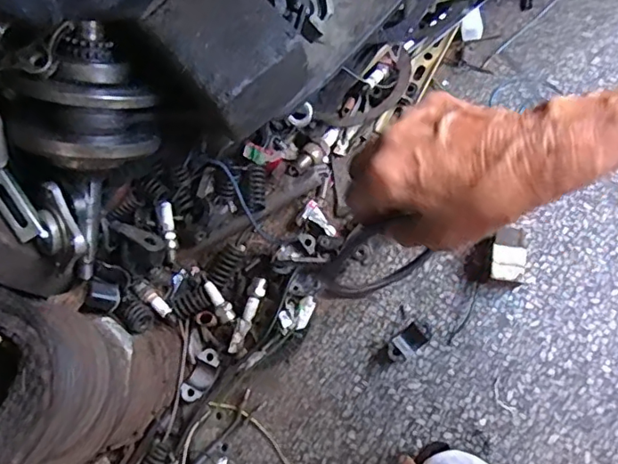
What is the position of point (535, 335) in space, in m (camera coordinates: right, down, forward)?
(0.189, 0.086, 0.453)

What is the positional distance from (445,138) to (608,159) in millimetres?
76

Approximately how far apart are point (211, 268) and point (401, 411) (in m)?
0.203

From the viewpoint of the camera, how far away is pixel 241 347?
1.517ft

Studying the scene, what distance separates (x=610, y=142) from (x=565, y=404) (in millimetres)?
268

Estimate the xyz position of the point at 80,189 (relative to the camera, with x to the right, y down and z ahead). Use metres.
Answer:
(-0.170, -0.032, 0.407)

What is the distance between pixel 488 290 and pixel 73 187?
0.343 meters

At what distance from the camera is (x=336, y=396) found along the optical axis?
17.80 inches

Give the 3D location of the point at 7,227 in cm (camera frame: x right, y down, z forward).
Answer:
(-21.0, -0.3, 38.3)

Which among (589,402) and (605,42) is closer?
(589,402)

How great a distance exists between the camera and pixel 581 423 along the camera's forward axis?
0.432 meters

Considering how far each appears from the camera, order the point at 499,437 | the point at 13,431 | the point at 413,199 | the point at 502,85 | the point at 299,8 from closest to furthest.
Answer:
the point at 413,199
the point at 13,431
the point at 299,8
the point at 499,437
the point at 502,85

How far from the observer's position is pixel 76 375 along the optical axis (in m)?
0.384

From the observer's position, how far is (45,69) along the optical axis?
1.175ft

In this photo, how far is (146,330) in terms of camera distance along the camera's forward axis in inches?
17.68

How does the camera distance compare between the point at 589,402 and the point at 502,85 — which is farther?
the point at 502,85

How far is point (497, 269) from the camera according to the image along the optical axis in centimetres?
44.6

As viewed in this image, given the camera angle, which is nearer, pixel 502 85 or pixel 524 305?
pixel 524 305

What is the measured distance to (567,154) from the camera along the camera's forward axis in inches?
10.01

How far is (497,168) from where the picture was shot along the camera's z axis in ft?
0.867

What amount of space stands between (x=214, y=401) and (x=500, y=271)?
0.855 feet

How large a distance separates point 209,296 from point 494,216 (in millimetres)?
273

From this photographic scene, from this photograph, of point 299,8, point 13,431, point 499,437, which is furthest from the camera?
point 499,437
